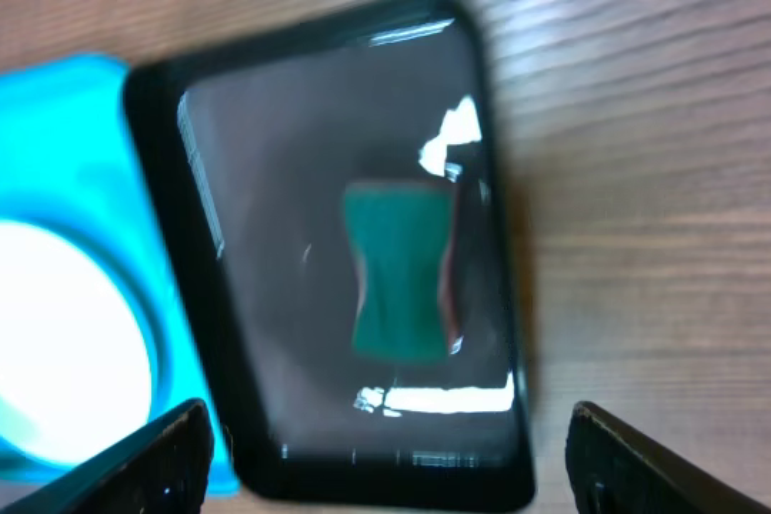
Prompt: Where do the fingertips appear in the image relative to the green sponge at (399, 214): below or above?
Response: In the image, the fingertips are below the green sponge at (399, 214).

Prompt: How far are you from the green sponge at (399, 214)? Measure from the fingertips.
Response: The green sponge at (399, 214) is 147 mm away.

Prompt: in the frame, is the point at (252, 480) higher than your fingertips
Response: No.

